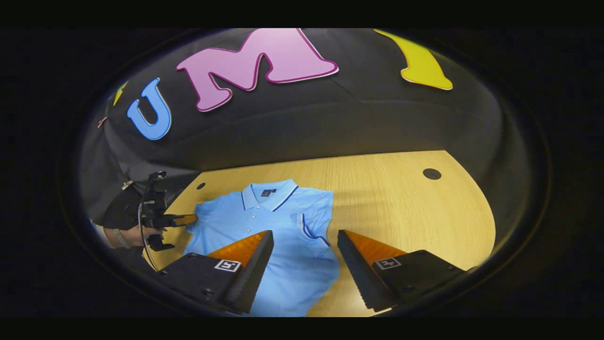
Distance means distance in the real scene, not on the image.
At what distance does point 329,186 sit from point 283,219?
164mm

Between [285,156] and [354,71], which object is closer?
[354,71]

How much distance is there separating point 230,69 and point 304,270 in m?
0.55

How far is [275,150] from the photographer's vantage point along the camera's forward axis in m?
0.53

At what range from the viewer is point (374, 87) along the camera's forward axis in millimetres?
302

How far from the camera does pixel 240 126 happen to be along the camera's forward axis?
1.427 feet

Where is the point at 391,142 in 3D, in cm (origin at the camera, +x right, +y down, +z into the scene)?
(30.5, -12.2, 44.3)

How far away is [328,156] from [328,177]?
0.406ft

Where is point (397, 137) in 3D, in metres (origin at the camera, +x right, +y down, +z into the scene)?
(0.315, -0.139, 0.421)

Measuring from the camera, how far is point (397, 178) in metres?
0.36

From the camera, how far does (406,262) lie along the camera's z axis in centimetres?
6.5

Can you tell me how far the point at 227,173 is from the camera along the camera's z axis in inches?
25.58

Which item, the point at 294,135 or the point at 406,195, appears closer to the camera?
the point at 406,195

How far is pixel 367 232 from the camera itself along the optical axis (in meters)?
0.27

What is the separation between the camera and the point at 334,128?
0.43 meters

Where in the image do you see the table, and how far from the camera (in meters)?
[401,198], 0.310 meters

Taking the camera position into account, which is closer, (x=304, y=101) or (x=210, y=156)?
(x=304, y=101)

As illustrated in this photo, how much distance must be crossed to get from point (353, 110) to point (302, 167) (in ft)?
0.92
